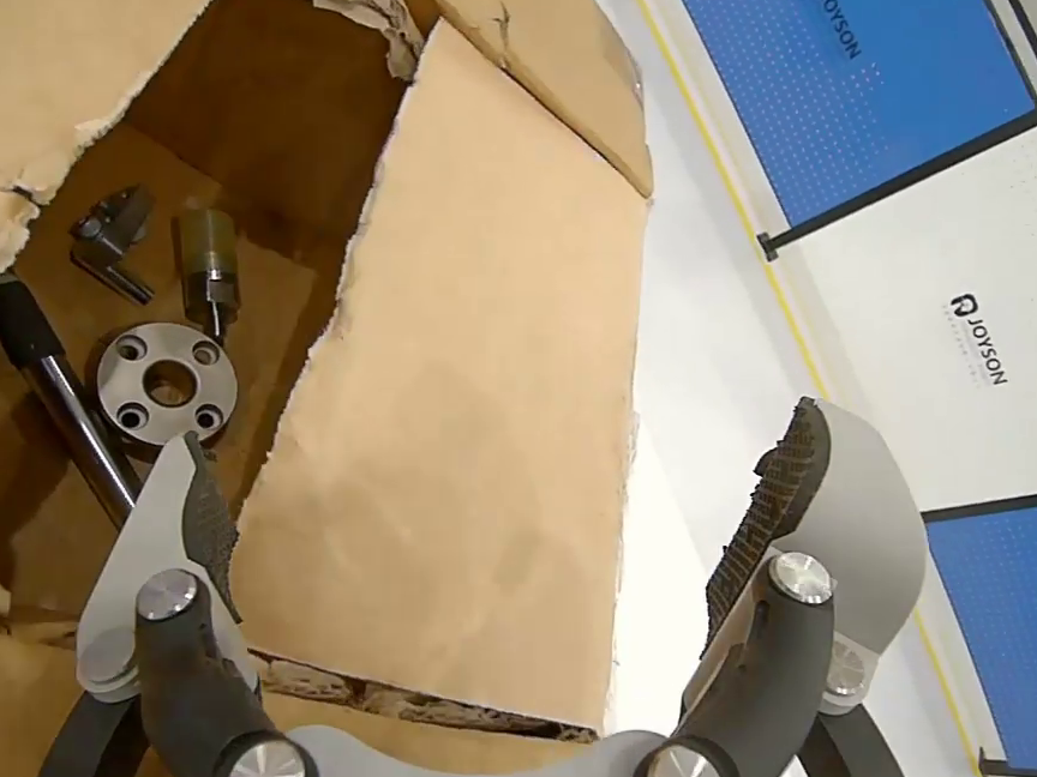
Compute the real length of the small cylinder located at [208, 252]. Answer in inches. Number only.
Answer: 2.6
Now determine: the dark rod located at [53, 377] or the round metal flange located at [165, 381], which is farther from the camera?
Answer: round metal flange
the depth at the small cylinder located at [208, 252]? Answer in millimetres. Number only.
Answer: 276
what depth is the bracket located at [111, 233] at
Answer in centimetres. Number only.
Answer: 25.5
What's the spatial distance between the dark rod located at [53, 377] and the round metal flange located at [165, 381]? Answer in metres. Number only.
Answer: 0.048
